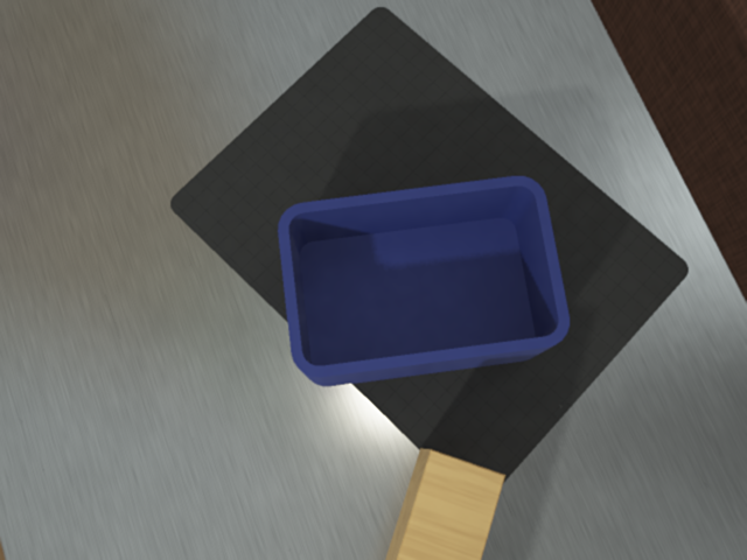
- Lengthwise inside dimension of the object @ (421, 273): 186 mm
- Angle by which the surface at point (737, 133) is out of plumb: 0°
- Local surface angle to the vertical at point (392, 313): 90°
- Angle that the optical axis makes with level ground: 77°
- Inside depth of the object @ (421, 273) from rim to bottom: 79 mm
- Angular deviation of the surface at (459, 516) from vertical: 90°
